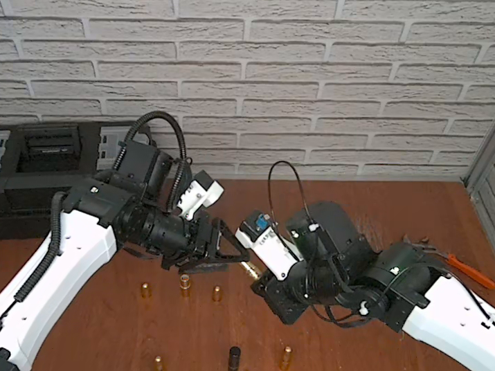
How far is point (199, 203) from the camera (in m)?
0.714
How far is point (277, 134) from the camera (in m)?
1.181
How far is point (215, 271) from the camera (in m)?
0.753
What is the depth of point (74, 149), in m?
1.026
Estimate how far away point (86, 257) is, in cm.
52.6
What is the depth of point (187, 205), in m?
0.726
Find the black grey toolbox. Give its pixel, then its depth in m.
(25, 168), 1.028 m
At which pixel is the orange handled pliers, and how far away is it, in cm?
(469, 270), 105.5 cm
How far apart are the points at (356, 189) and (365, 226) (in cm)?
11.9
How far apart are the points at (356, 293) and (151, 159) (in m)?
0.298
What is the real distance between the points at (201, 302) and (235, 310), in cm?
7.1
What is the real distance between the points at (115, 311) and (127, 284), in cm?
6.5
